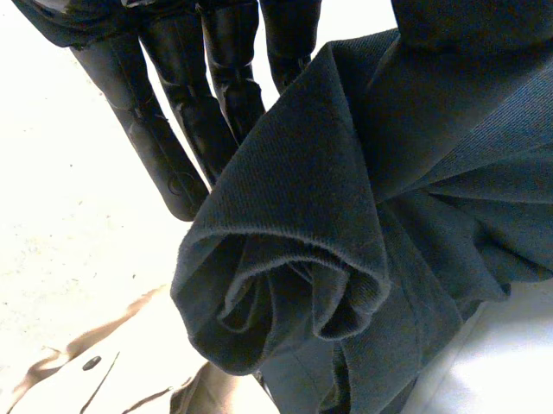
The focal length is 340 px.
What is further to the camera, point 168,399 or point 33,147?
point 33,147

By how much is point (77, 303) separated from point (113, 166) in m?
0.256

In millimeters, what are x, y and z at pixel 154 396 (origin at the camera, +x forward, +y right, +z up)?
(208, -76, -116)

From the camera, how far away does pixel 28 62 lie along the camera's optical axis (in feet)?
1.856

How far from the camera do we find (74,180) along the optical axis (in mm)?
598

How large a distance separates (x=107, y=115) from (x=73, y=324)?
0.385 meters

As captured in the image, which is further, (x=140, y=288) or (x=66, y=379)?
(x=140, y=288)

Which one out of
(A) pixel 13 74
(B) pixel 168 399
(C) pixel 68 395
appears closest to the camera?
(B) pixel 168 399

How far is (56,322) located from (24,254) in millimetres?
130

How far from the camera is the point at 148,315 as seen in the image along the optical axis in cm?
33.4

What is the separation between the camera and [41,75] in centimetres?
57.4

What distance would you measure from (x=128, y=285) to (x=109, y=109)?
330 mm

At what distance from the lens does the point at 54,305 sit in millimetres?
590

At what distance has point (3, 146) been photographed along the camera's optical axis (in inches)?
21.80

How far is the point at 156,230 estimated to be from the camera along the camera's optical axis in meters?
0.659

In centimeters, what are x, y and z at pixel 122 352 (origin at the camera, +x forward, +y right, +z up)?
(29.3, -13.5, -12.4)

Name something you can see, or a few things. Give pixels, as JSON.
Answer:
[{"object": "bunched navy cloth", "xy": [346, 216]}]

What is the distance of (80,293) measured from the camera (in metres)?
0.606
